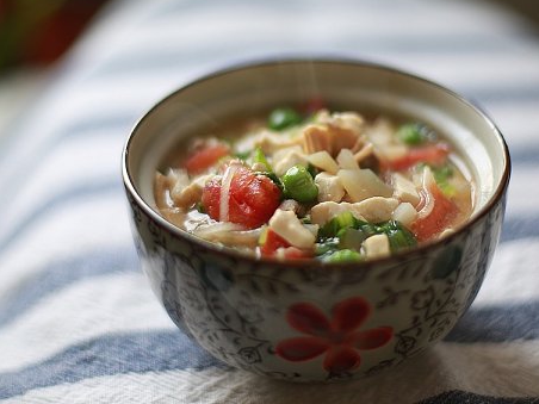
Question: What's the minimum gripper opening that fits around the ceramic bowl at pixel (316,292)?
(a) 4.3 inches
(b) 2.4 inches
Answer: (a)

Question: What's the minimum gripper opening that fits around the white vegetable piece at pixel (363,184)?
Answer: 0.4 inches

Question: What's the minimum gripper opening that fits around the tomato piece at pixel (243,198)?
(a) 10.1 inches
(b) 2.2 inches
(c) 4.7 inches
(d) 1.0 inches
Answer: (d)

Question: what length is the white vegetable piece at pixel (363,184)
Answer: 0.7 inches

Question: closest to cam between the white vegetable piece at pixel (363,184) and the bowl rim at pixel (308,262)?
(a) the white vegetable piece
(b) the bowl rim
Answer: (b)

Question: Estimate the actual length of the bowl rim at pixel (308,262).
(a) 4.5 inches
(b) 2.9 inches
Answer: (a)

Question: I want to know how far the tomato piece at pixel (243,198) is from the camera.
(a) 40.2 inches
(b) 14.7 inches
(c) 24.3 inches
Answer: (b)

